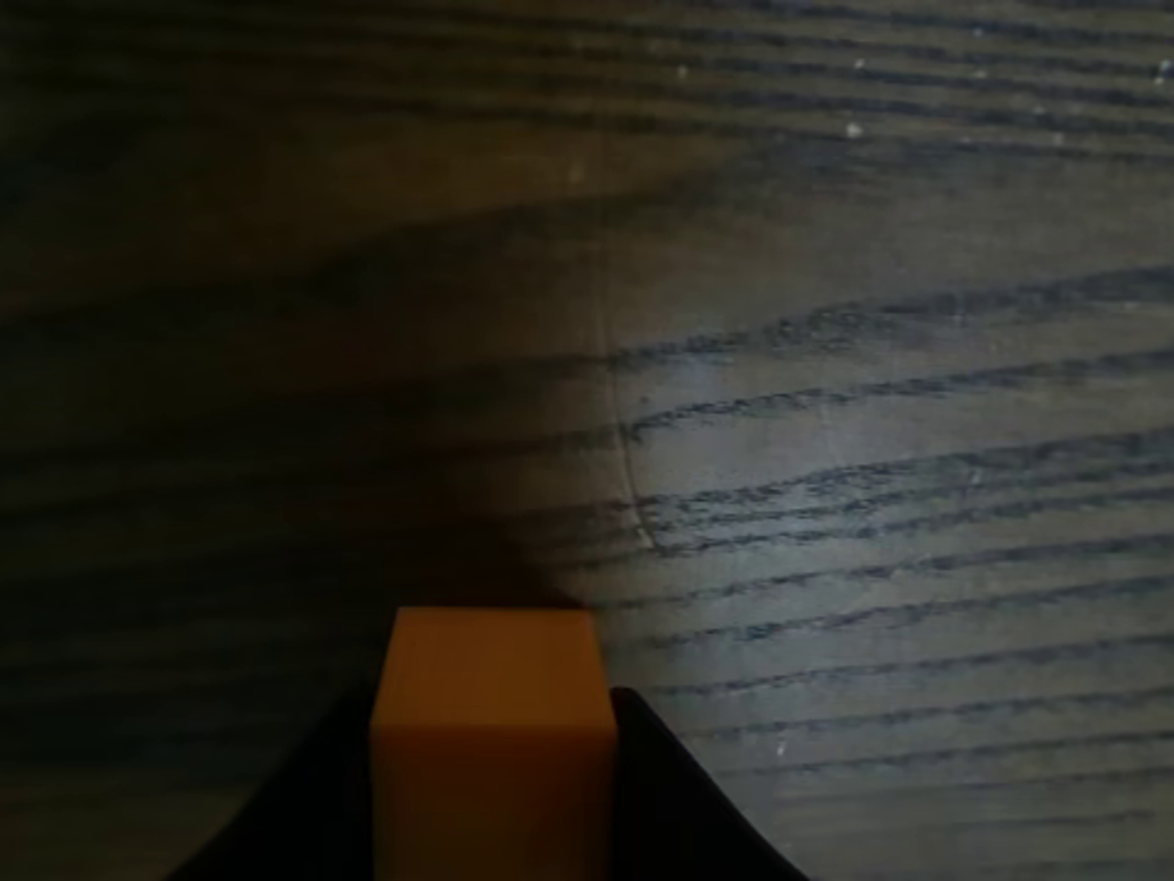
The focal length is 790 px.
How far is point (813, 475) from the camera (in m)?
0.103
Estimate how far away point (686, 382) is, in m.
0.100
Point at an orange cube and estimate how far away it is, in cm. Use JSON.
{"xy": [490, 730], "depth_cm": 8.1}
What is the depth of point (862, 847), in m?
0.119
